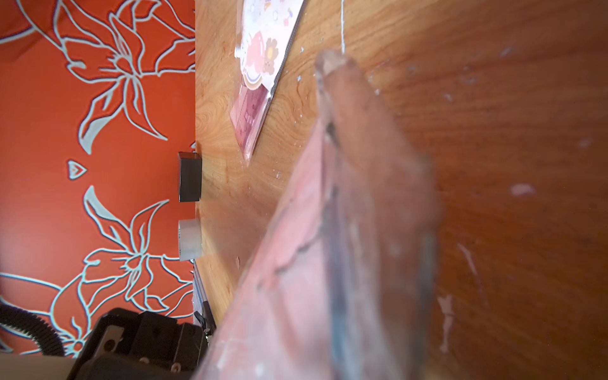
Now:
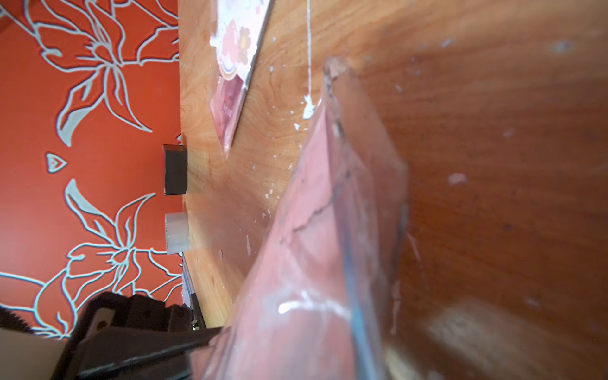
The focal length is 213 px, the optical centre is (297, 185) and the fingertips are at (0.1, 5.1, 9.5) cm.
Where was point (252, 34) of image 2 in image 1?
[280, 45]
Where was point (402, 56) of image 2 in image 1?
[453, 65]
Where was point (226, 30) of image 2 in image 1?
[251, 41]
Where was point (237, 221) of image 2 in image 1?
[256, 229]
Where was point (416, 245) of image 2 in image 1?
[472, 258]
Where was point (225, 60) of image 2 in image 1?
[249, 71]
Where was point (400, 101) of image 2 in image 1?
[451, 110]
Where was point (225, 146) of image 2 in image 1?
[246, 154]
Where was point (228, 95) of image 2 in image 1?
[251, 104]
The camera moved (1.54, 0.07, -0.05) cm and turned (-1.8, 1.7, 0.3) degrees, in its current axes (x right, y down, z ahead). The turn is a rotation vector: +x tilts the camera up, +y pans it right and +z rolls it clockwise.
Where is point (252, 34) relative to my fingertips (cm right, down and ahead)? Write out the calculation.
Match in image 1: (280, 45)
Lens distortion: small
Without the rotation = (280, 45) rotated by (1.8, -1.7, -0.3) degrees = (272, 35)
Disparity in x = 272 - 252 = 20 px
Pixels from centre = 272 - 297 = -25 px
Depth = (focal length * move right - pixels from centre * move ahead) / disparity = (213 * 1.54 - (-25) * (-0.05)) / 20 = (328.02 - 1.25) / 20 = 326.77 / 20 = 16.3 cm
Right of the camera: about -3.4 cm
Down from the camera: about -10.7 cm
From the fingertips = (right, down, depth) - fingertips = (-3.4, -10.7, 16.3) - (0.1, 5.1, 9.5) = (-3.5, -15.8, 6.8) cm
Between the fingers? no
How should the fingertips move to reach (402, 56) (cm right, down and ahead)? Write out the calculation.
Match in image 1: (453, 65)
Lens distortion: small
Without the rotation = (453, 65) rotated by (1.8, -1.7, -0.3) degrees = (446, 58)
Disparity in x = 446 - 402 = 44 px
Pixels from centre = 446 - 297 = 149 px
Depth = (focal length * move right - pixels from centre * move ahead) / disparity = (213 * 1.54 - 149 * (-0.05)) / 44 = (328.02 - (-7.45)) / 44 = 335.47 / 44 = 7.6 cm
Right of the camera: about 3.8 cm
Down from the camera: about -4.3 cm
From the fingertips = (right, down, depth) - fingertips = (3.8, -4.3, 7.6) - (0.1, 5.1, 9.5) = (3.7, -9.4, -1.9) cm
Between the fingers? no
